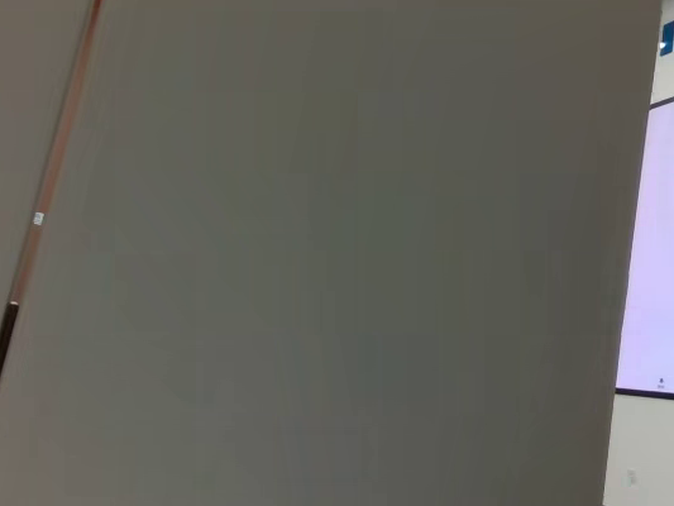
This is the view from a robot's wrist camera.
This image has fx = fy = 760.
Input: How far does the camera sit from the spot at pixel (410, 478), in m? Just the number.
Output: 0.473
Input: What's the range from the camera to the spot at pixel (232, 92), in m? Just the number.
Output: 0.434
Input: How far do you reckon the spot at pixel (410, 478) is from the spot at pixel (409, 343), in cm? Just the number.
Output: 8.2
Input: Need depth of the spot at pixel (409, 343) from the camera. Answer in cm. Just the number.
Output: 47.2
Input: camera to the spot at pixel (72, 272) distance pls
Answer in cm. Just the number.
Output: 40.5
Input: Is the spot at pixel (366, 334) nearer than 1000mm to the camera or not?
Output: yes
